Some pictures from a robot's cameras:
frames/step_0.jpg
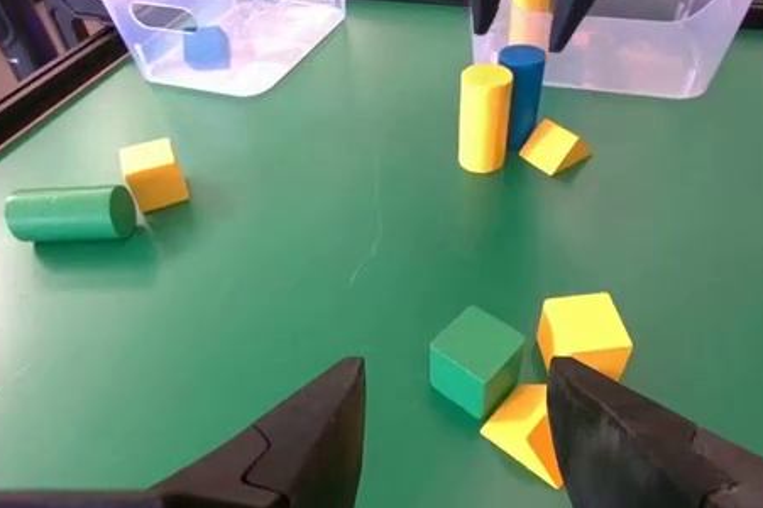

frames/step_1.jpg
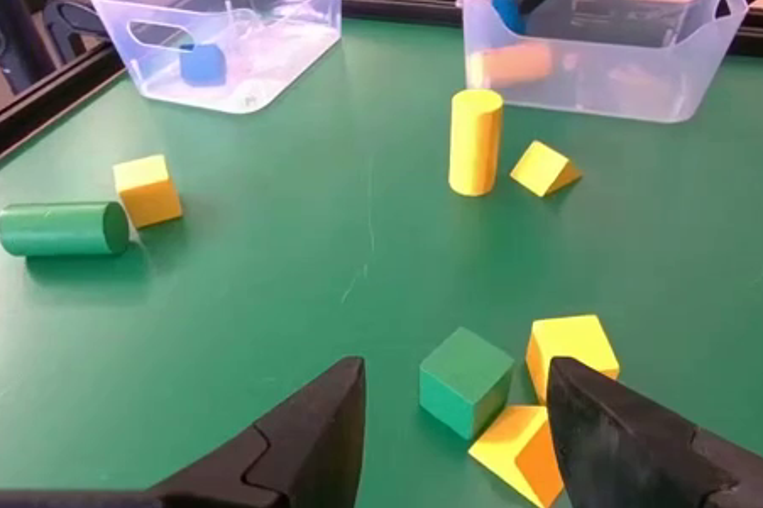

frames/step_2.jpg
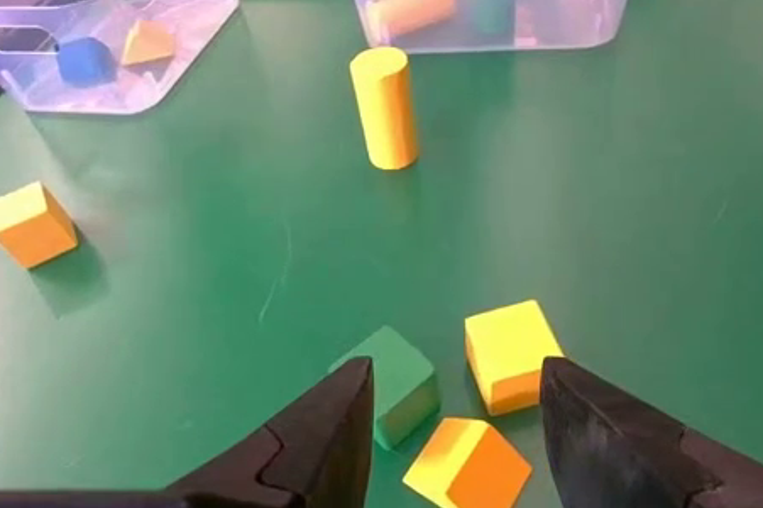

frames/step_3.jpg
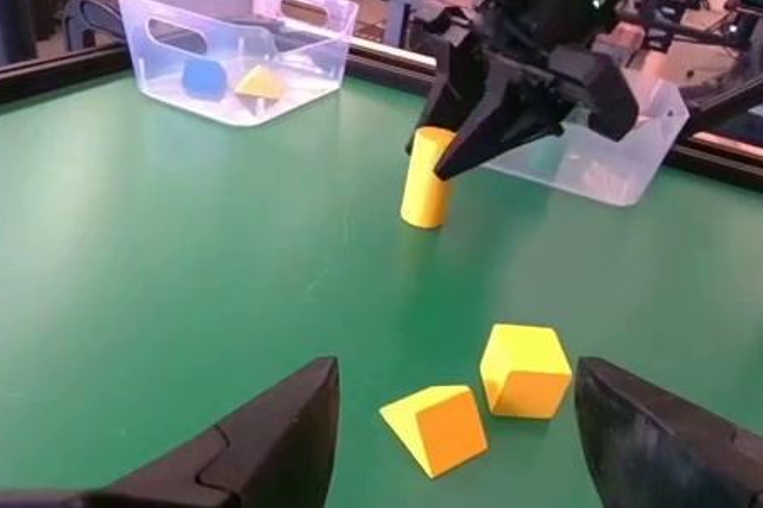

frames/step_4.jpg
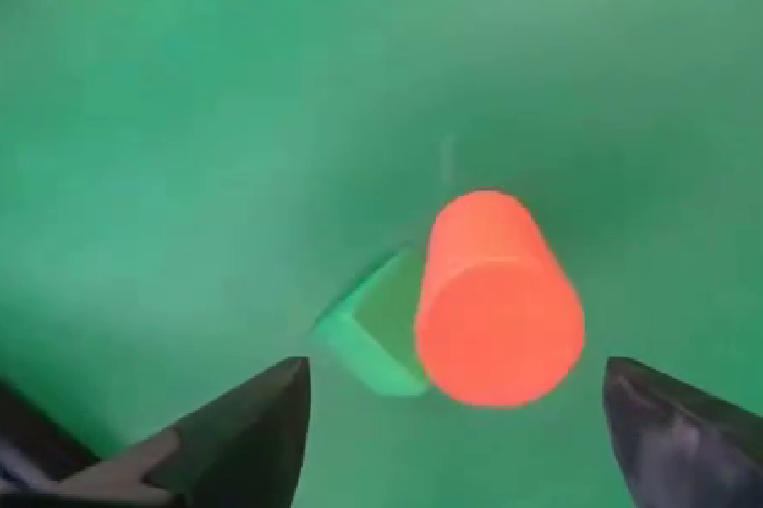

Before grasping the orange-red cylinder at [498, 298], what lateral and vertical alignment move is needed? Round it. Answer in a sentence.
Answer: I'd say 1 cm right and 2 cm up.
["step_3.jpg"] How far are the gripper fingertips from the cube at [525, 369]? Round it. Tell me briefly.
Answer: 13 cm in a straight line.
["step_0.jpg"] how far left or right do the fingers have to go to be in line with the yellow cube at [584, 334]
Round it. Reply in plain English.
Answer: 6 cm right to line up with the yellow cube at [584, 334].
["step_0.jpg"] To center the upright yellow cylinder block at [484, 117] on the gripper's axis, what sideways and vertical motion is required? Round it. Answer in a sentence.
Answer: The offset is 3 cm right and 4 cm up.
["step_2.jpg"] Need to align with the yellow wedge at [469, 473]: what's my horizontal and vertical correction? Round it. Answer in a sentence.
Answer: Move the gripper 1 cm right and 7 cm down.
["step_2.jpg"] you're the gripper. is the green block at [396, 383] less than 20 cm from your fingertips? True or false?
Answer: True
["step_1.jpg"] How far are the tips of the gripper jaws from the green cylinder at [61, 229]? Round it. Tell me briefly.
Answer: Approximately 30 cm.
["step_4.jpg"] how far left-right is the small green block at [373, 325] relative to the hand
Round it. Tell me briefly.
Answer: Close to 2 cm left.
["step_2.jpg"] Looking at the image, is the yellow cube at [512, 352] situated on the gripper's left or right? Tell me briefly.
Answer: Right, no doubt.
